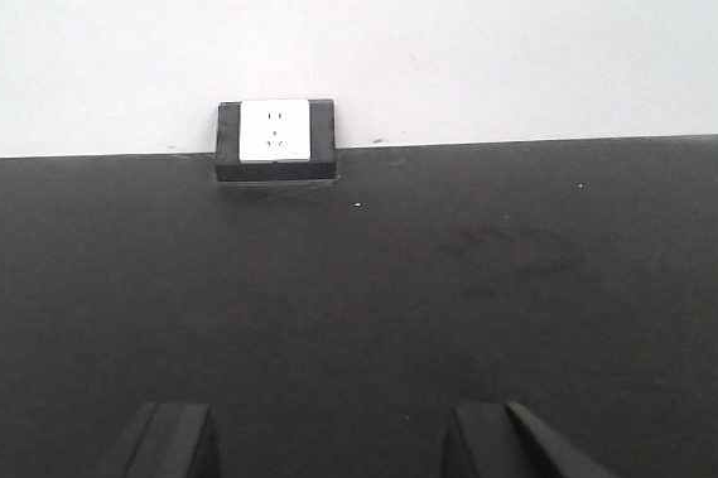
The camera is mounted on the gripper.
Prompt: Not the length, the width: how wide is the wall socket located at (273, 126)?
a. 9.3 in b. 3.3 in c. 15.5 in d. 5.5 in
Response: b

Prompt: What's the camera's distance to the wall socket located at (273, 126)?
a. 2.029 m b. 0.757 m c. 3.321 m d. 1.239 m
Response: b

